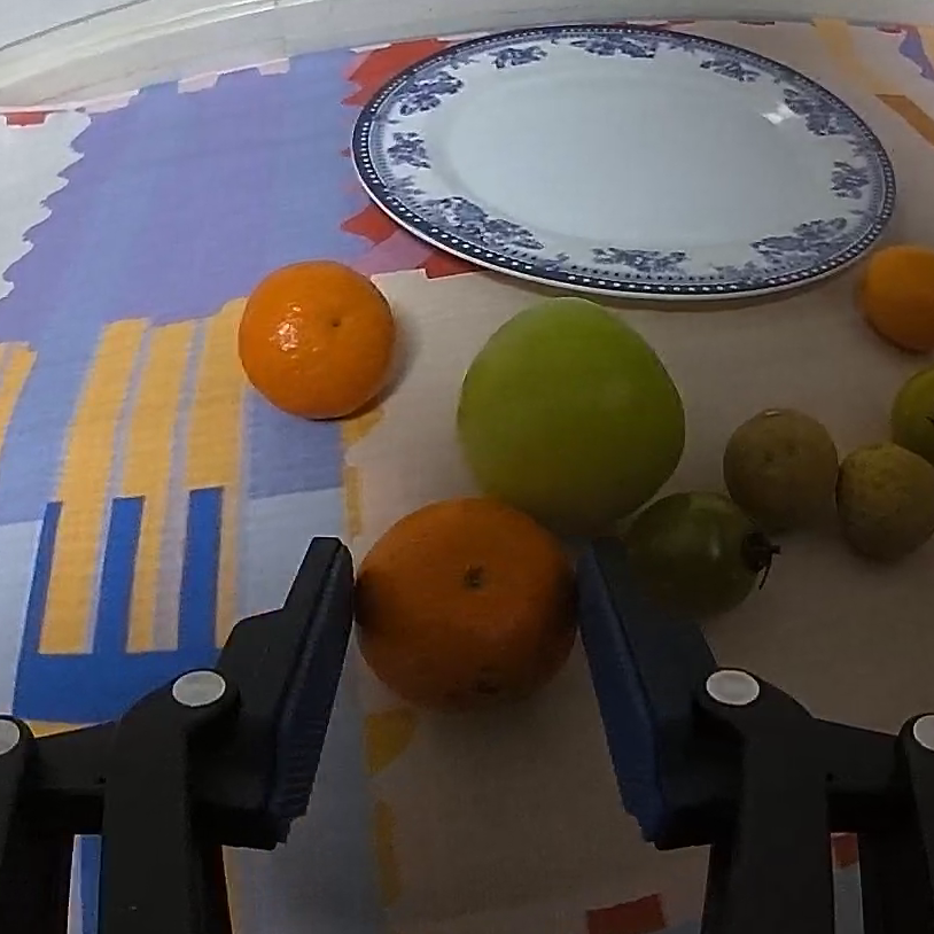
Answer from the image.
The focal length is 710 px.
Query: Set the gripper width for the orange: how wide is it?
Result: It's about 3.9 centimetres across.
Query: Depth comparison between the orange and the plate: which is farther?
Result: The plate sits farther back.
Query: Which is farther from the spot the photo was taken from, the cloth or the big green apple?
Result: I think the cloth.
